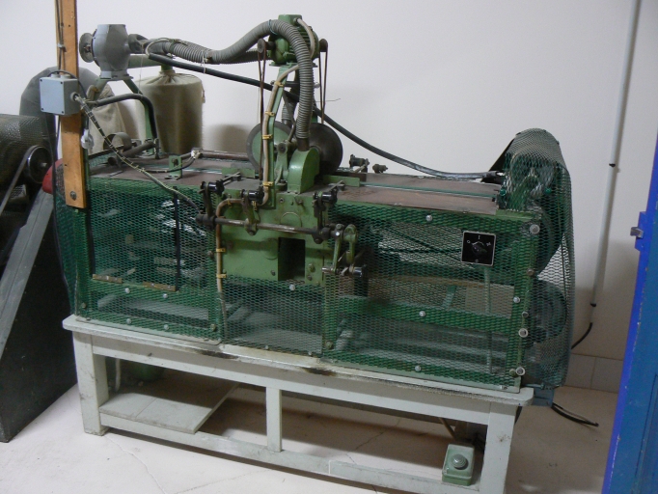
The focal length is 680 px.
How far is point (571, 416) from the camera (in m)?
3.050
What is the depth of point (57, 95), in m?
2.387
